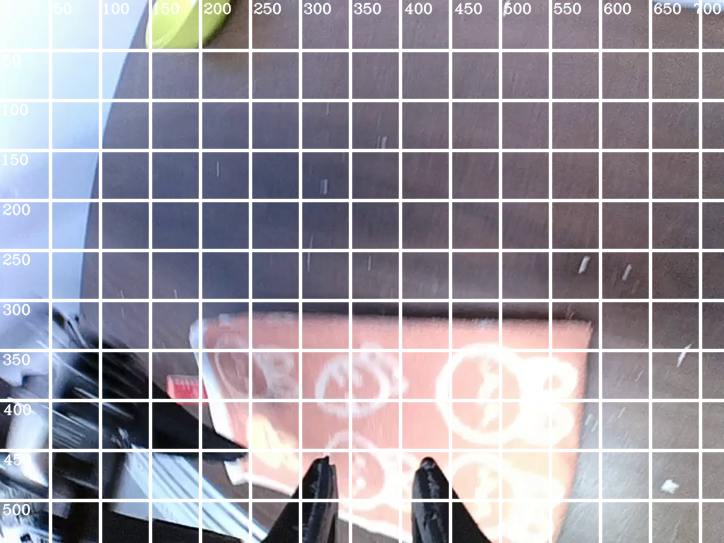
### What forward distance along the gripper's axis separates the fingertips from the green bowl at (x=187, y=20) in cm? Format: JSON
{"estimate_cm": 28.5}

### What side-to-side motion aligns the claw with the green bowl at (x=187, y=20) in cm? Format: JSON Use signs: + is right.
{"right_cm": -17.1}

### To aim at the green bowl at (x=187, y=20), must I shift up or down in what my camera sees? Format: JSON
{"estimate": "up"}

